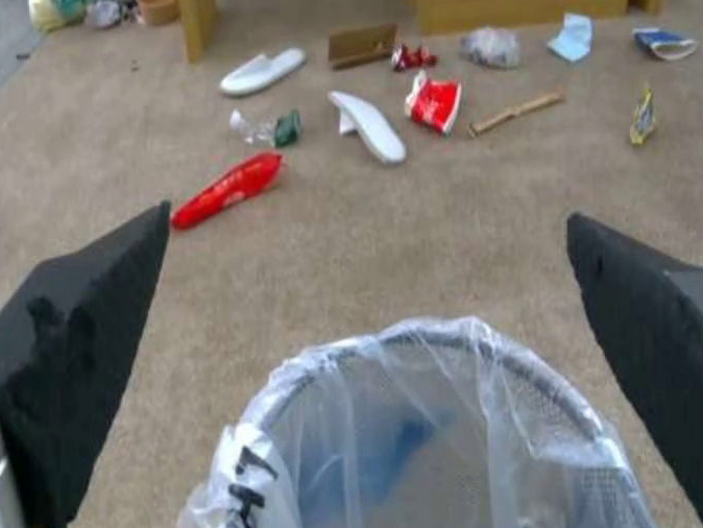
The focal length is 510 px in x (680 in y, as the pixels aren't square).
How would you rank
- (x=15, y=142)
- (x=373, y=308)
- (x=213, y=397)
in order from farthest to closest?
(x=15, y=142) → (x=373, y=308) → (x=213, y=397)

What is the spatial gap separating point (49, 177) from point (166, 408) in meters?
0.63

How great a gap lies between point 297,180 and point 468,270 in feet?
1.22

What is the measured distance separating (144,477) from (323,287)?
1.081ft

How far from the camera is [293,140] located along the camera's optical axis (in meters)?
1.10

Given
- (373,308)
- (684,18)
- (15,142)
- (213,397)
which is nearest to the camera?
(213,397)

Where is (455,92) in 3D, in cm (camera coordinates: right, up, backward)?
(22.8, 28.4, -112.2)

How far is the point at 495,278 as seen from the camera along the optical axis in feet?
2.63

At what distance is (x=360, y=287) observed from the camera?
80.2cm

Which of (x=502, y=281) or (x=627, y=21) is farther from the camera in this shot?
(x=627, y=21)

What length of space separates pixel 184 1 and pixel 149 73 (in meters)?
0.18

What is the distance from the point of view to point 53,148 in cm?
114.3

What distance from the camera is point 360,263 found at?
83.9 cm

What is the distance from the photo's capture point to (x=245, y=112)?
1.21 m

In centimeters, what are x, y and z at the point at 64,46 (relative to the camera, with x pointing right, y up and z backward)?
(-93.9, 53.2, -158.8)

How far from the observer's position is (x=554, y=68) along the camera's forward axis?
1.27 m

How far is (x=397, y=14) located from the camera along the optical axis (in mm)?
1583

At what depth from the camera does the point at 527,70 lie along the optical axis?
126.7 centimetres

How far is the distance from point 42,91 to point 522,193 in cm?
127.7

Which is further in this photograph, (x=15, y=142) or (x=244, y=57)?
(x=244, y=57)

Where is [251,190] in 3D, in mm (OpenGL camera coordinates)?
(-191, 105, -963)

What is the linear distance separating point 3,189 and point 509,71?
118.1cm
